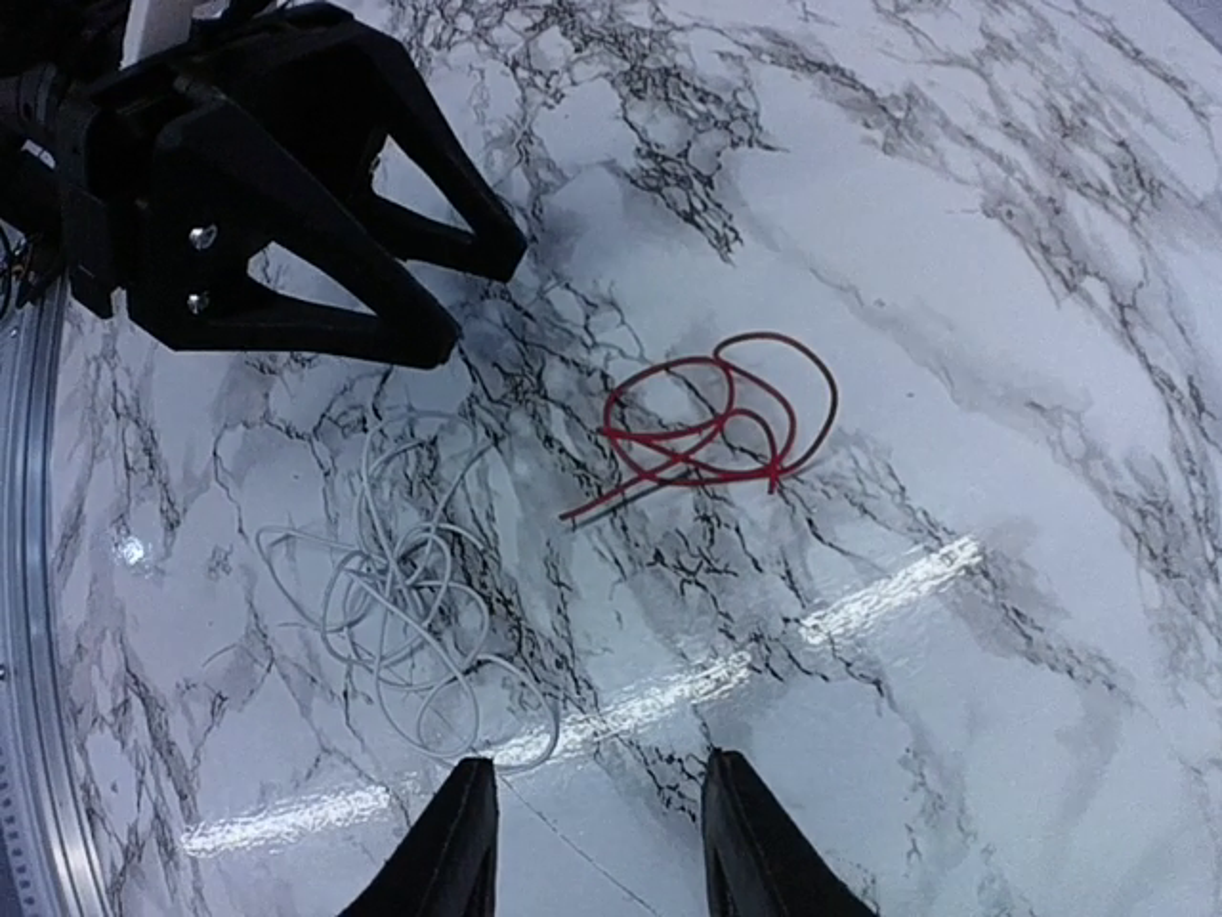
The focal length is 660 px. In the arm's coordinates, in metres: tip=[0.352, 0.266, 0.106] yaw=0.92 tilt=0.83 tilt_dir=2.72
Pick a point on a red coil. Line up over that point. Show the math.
Red coil: at (697, 472)
Spot straight below the gripper: (679, 739)
Offset right in the picture ≈ 0.009 m
Offset up in the picture ≈ 0.079 m
Picture right, in the arm's axes = (cos(yaw), sin(yaw)) = (cos(0.92), sin(0.92)) = (0.606, 0.796)
Picture up, in the arm's axes = (-sin(yaw), cos(yaw)) = (-0.796, 0.606)
Move = offset right · picture right + offset up · picture up = 0.009 · (0.606, 0.796) + 0.079 · (-0.796, 0.606) = (-0.057, 0.055) m
New position = tip + move = (0.352, 0.266) + (-0.057, 0.055) = (0.295, 0.321) m
Distance to move = √((-0.057)² + 0.055²) = 0.079 m
Already lined up (within 0.02 m)? 0.079 ≥ 0.02, so no
